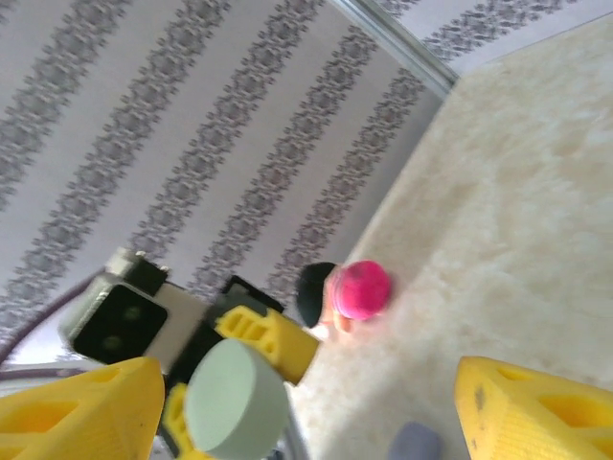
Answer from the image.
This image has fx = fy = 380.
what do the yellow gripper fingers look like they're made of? They look like molded or 3D-printed plastic.
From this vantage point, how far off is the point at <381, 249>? approx. 65.9cm
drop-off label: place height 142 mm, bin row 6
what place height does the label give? 142 mm
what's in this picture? A tilted wrist-camera view of yellow gripper fingers, a yellow and black mechanism, and a small pink and black item on a beige marbled surface by a patterned wall.
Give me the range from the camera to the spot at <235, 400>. approx. 14.6cm
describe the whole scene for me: A tilted view shows a beige, marbled surface meeting a pale wall with bands of grey patterning. Yellow gripper fingers come in from the lower edges, and a yellow and black mechanism with a pale round part is on the left. A small bright pink and black item sits near the wall, and a greyish object is at the bottom.
